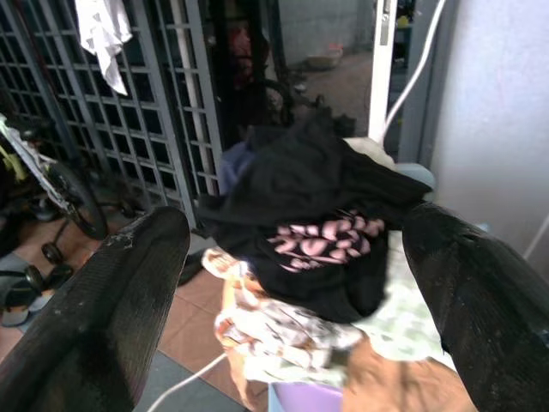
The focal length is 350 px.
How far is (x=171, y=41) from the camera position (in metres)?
1.16

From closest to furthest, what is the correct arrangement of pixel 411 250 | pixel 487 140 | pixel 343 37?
1. pixel 411 250
2. pixel 487 140
3. pixel 343 37

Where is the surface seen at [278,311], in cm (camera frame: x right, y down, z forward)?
(0.1, 11.0, 36.7)

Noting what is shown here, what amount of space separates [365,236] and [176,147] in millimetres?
1057

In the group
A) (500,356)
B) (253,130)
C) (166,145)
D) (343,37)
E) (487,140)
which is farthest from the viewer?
(166,145)

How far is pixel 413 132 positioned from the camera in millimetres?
866

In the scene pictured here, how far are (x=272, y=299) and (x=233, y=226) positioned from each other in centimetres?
9.7

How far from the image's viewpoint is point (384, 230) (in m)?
0.43

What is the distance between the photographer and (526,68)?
28.98 inches

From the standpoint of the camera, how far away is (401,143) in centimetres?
90.2

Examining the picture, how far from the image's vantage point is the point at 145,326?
71 mm

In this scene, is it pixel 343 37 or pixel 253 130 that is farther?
pixel 343 37

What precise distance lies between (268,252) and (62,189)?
4.451 feet

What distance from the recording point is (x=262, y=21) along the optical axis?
1103mm

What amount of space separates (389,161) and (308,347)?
325 millimetres

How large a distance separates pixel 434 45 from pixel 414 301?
2.124 feet

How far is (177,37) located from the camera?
1.14 meters

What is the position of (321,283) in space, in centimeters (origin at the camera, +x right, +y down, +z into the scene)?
(4.6, 8.2, 37.0)

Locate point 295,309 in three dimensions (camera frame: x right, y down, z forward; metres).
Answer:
(0.019, 0.108, 0.367)

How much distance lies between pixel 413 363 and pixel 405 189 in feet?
0.75

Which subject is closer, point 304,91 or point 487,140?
point 487,140

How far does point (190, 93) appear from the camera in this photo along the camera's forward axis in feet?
4.08

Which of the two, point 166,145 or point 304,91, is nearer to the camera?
point 304,91
